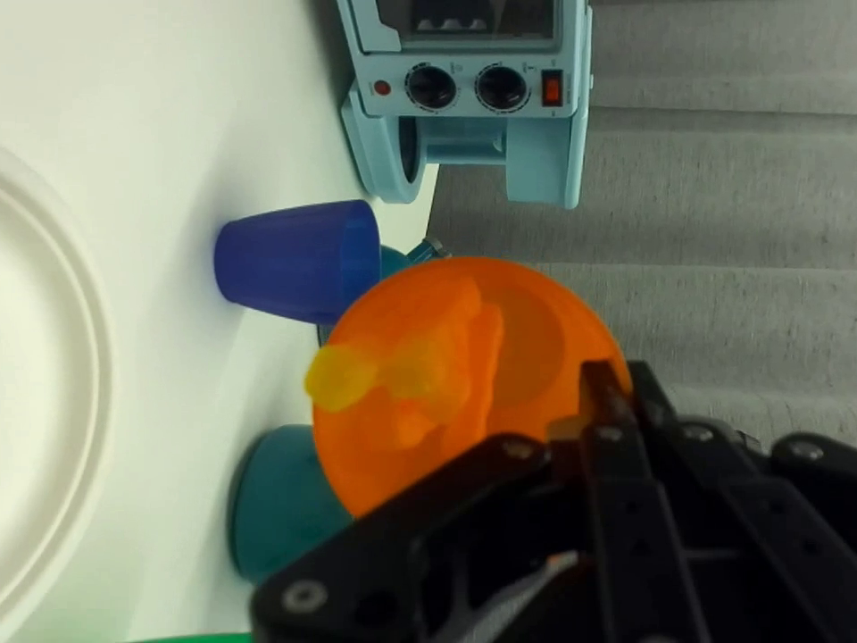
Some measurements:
> As the image shows it, is the orange cup located at 448,360 left or right of the blue cup located at 297,253?
A) right
B) left
A
> If the robot picked up the orange cup located at 448,360 and carried it over to the blue cup located at 297,253, would it move up or down in the image?
A) up
B) down
A
> quick one: does the blue cup located at 297,253 move right or left to get to the plate located at 16,371?
A) left
B) right
A
> Is the gripper opening of 80 millimeters wide enough to fit around the blue cup located at 297,253?
A) No
B) Yes
B
> quick depth q: does the plate located at 16,371 need to go farther from the cam or closer to the cam to get to the blue cup located at 297,253?
A) farther
B) closer
A
